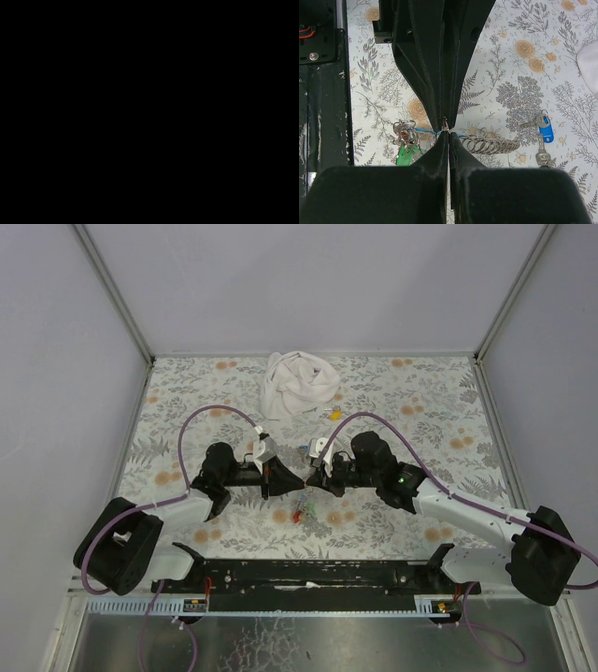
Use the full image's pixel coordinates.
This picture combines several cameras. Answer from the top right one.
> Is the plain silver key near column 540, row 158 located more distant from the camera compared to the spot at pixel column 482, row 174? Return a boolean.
True
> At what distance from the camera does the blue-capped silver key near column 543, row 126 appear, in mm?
313 millimeters.
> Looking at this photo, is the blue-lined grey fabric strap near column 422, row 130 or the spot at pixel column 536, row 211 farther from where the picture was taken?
The blue-lined grey fabric strap near column 422, row 130.
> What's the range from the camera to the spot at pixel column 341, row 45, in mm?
333 millimeters.
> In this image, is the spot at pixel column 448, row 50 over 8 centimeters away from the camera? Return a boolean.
True
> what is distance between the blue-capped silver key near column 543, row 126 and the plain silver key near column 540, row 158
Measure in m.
0.054 meters.
